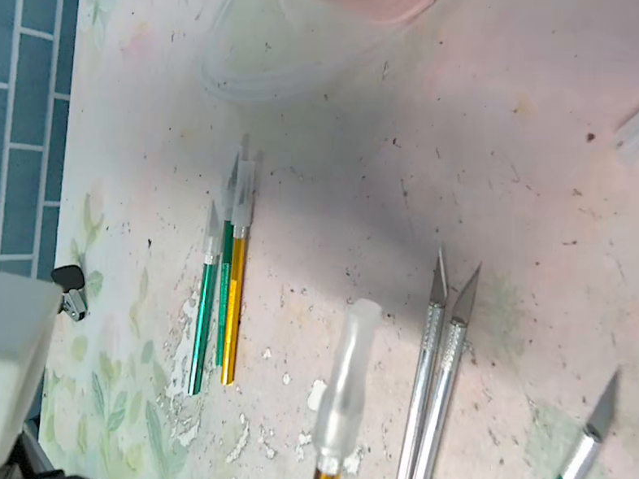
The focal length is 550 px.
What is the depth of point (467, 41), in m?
0.255
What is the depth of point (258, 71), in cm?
36.9
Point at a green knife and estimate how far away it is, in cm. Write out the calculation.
Position in the image: (215, 227)
Opposite edges: (195, 394), (217, 212)
Size in the image = √((217 − 195)² + (394 − 212)²) = 183 px
Actual size ≈ 12.7 cm
Distance = focal length × actual size / size in the image = 550 × 12.7 / 183 = 38.2 cm
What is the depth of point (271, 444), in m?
0.346
